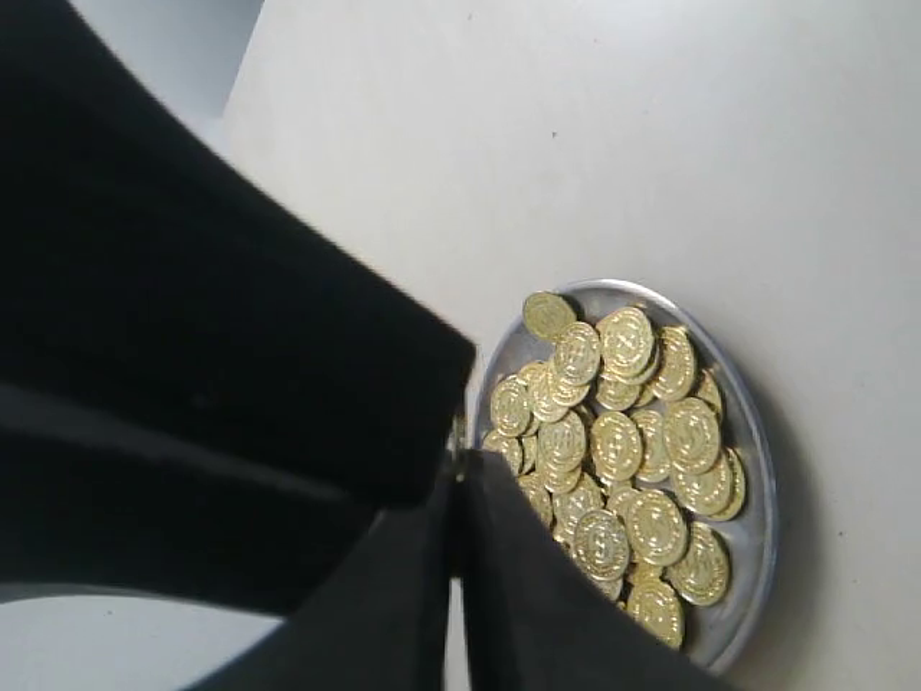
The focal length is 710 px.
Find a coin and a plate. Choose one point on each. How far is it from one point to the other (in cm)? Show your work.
Coin: pixel (692, 425), depth ≈ 32.3 cm
Plate: pixel (717, 634), depth ≈ 30.4 cm
Gap in the image plane ≈ 8.5 cm
Depth gap = 32.3 - 30.4 = 1.9 cm
Total distance = sqrt(gap in the image plane^2 + depth gap^2) = sqrt(8.5^2 + 1.9^2) = 8.7 cm
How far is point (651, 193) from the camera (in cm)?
36.1
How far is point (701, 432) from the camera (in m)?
0.318
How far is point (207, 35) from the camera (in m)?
1.110
